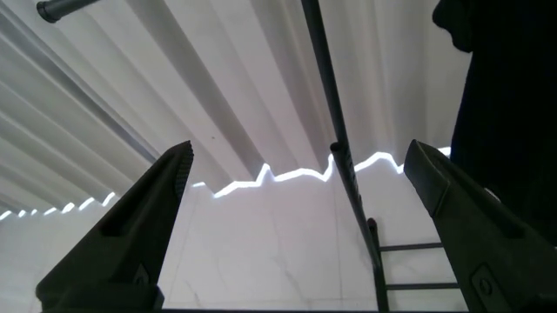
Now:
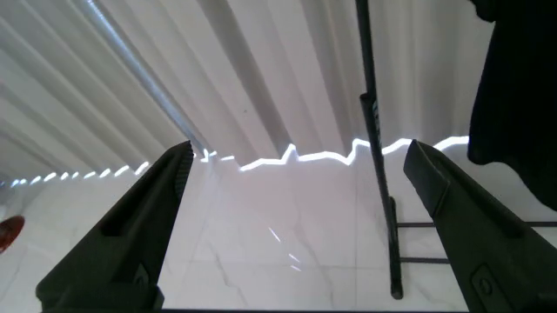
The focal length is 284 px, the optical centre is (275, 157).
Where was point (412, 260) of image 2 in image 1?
[399, 287]
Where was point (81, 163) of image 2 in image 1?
[38, 199]
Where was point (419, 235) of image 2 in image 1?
[403, 259]
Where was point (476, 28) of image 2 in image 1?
[444, 44]
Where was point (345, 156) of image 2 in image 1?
[322, 172]
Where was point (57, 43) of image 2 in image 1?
out of view
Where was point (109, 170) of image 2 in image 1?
[72, 205]
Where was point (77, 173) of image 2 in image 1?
[35, 210]
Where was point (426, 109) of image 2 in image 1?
[400, 125]
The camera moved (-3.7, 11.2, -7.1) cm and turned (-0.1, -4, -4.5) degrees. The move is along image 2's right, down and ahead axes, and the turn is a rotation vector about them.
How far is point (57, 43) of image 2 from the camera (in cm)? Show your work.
Match in image 1: out of view, so can't triangulate
Depth by eye: about 127.2 cm
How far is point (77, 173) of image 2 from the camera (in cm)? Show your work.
Match in image 1: (35, 210)
Lens distortion: small
Corrected for the turn = (35, 210) rotated by (0.1, 4, 4.5) degrees = (64, 189)
Disparity in y = 189 - 173 = 16 px
Pixels from centre = 189 - 157 = 32 px
Depth = (focal length * move down - pixels from centre * move ahead) / disparity = (284 * 11.2 - 32 * (-7.1)) / 16 = (3180.8 - (-227.2)) / 16 = 3408 / 16 = 213.0 cm
